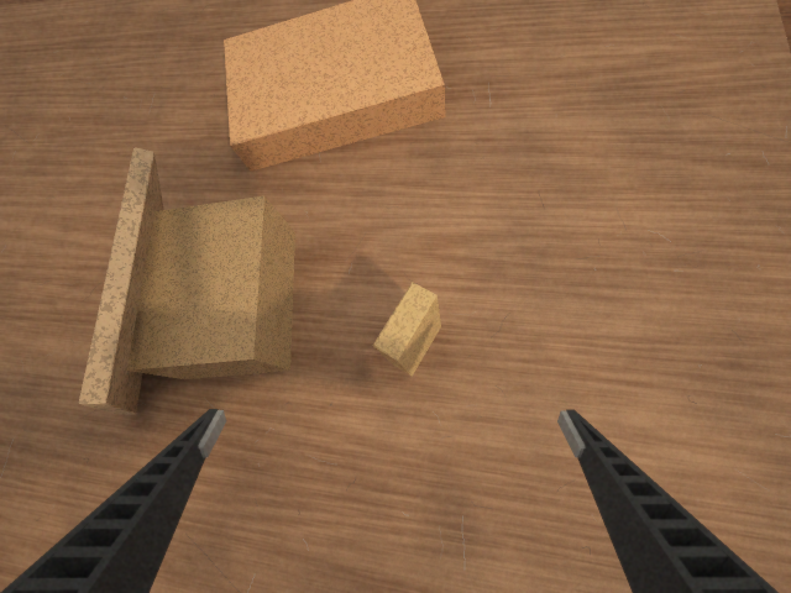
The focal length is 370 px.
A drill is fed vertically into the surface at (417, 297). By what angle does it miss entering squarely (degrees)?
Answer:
~0°
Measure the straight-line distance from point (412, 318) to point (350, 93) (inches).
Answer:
~7.6 inches
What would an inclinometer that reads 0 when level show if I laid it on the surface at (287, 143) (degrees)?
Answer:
~90°
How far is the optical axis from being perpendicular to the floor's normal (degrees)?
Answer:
~69°
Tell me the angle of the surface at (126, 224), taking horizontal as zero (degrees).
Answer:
~34°
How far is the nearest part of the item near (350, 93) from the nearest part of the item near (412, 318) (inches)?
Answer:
~6.1 inches
